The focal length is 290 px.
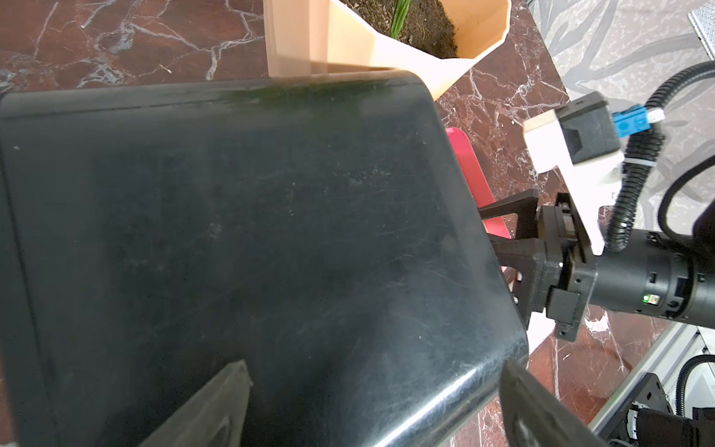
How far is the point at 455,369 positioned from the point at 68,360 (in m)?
0.138

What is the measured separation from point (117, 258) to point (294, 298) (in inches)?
2.28

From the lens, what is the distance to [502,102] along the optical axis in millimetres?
499

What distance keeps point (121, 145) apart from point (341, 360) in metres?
0.108

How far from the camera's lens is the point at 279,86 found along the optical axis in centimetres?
13.9

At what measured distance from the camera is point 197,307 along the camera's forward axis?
10.3 centimetres

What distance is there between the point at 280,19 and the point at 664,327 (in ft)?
2.557

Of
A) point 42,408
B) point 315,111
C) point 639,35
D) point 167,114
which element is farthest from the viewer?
point 639,35

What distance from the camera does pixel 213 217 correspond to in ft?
0.365

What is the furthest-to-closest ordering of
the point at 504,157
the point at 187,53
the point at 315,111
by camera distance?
the point at 504,157, the point at 187,53, the point at 315,111

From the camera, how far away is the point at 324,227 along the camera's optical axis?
12.7 cm

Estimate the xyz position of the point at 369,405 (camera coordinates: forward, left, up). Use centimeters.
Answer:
(11.8, -0.5, -6.6)

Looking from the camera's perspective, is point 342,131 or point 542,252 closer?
point 342,131

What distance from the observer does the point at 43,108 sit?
101 millimetres

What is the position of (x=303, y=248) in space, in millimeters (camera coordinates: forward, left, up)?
(121, 22, -9)

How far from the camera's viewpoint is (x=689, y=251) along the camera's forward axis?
0.180 m

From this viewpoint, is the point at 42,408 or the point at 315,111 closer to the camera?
the point at 42,408

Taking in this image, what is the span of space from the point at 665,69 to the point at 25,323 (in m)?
0.845

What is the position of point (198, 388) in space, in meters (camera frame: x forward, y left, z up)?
(0.098, 0.050, -0.049)

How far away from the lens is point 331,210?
13.0 centimetres

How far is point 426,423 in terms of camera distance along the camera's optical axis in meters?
0.126

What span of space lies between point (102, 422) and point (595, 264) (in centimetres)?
24.0

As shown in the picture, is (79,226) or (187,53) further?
(187,53)
